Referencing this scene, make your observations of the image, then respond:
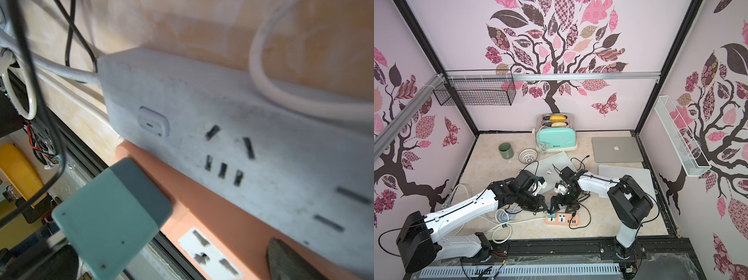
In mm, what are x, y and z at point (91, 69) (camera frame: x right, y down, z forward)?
(-70, -48, 136)

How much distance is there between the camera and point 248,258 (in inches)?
3.41

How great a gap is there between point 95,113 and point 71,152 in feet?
0.495

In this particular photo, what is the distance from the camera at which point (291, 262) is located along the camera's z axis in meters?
0.078

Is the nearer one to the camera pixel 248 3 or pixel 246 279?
pixel 248 3

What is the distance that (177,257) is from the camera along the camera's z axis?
0.217 m

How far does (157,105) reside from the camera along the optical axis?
7.7 centimetres

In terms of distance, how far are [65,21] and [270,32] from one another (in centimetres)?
13.4

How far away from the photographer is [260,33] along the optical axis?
6.8 cm

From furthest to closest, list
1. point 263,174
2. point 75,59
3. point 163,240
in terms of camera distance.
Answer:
point 163,240 > point 75,59 > point 263,174

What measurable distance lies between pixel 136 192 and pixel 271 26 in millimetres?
86

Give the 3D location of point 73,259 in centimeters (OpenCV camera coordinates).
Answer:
(-5.3, 5.2, 8.4)

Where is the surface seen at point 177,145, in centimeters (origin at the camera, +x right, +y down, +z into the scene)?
(-0.4, 0.2, 8.1)

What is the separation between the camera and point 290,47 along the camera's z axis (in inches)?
2.63

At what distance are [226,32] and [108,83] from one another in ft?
0.185

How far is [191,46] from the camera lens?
8.6 cm

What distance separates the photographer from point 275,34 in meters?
0.067

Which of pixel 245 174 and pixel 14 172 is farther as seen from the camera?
pixel 14 172

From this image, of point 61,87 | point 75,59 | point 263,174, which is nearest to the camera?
point 263,174

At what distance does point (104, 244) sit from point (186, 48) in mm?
91

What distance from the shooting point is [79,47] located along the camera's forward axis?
133 mm

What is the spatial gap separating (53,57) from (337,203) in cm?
20.7
